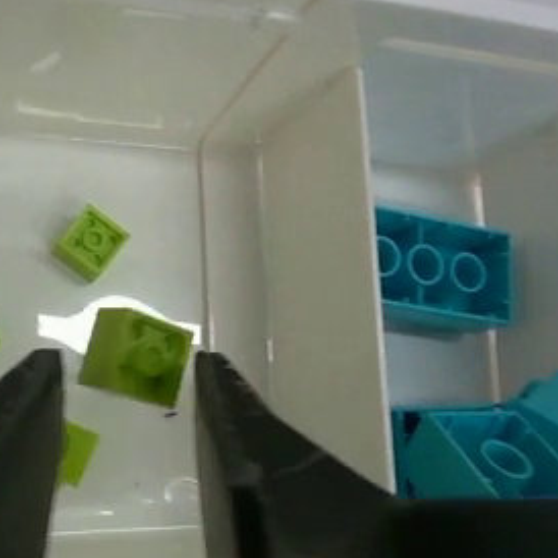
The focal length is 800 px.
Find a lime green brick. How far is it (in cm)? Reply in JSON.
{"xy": [80, 442], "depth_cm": 22.4}
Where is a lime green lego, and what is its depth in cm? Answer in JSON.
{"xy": [135, 357], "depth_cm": 23.1}
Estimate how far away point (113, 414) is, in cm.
24.0
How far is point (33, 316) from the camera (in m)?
0.238
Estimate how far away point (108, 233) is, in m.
0.240
